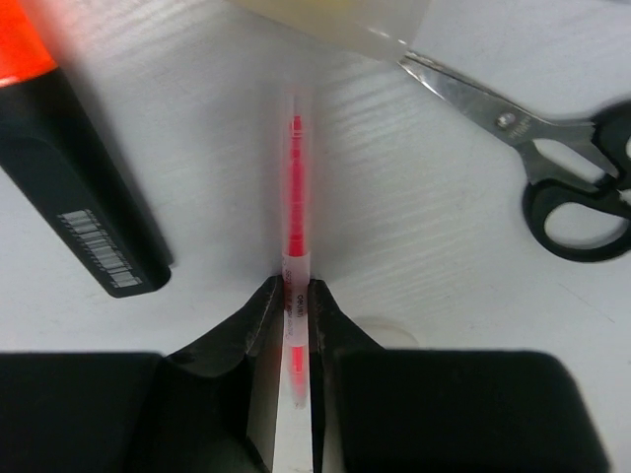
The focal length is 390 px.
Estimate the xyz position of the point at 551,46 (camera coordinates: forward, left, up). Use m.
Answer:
(0.102, -0.064, 0.052)

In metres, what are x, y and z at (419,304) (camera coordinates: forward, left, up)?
(0.161, -0.045, -0.026)

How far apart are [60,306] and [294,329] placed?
0.300 ft

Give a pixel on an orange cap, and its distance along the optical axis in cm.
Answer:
(20, 41), 8.4 cm

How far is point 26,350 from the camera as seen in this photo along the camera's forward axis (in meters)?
0.163

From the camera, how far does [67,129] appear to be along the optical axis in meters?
0.095

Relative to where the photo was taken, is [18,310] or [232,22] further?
[18,310]

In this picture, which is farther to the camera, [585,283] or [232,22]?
[585,283]

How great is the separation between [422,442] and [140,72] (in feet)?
0.346

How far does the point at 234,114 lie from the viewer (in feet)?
0.352

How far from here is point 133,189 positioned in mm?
119

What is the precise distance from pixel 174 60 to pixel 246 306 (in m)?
0.068

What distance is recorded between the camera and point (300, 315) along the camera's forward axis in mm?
151

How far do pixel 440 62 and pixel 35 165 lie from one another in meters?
0.109

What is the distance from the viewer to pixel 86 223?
110 mm

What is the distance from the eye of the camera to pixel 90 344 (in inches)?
6.42

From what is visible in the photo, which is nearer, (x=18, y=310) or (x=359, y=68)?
(x=359, y=68)

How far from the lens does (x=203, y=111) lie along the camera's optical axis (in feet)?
0.348
